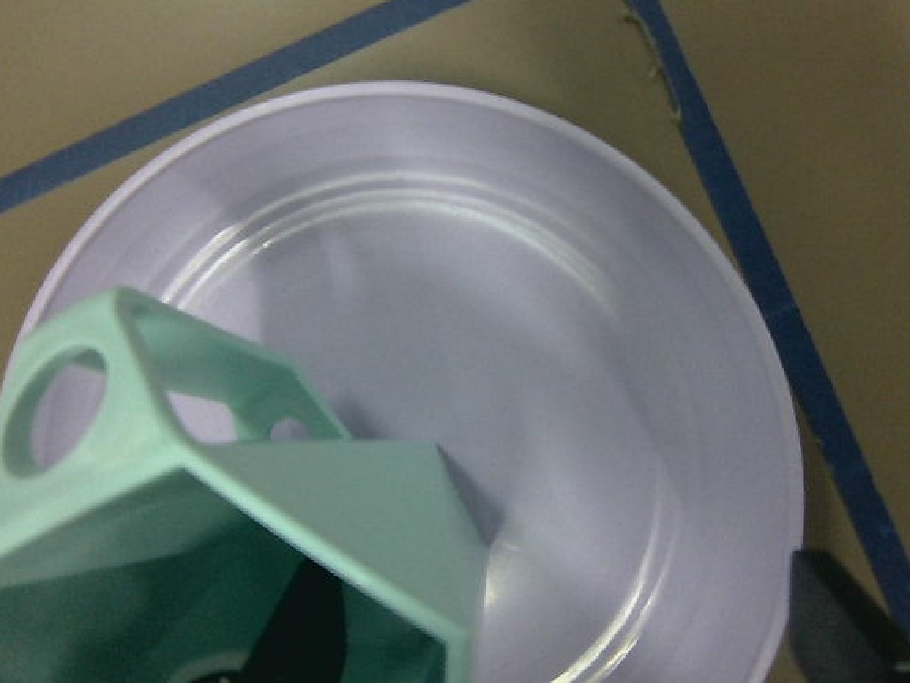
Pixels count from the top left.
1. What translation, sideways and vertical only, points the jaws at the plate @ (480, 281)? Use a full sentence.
The end effector points straight at the plate after shifting 0.019 m to the left and 0.060 m up.
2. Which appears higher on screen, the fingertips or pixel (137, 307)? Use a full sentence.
In the 2D image, pixel (137, 307) appears higher than the fingertips.
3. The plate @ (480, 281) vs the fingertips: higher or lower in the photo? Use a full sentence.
The plate @ (480, 281) is higher in the photo.
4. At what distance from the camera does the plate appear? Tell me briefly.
The plate sits 0.198 m from the camera.
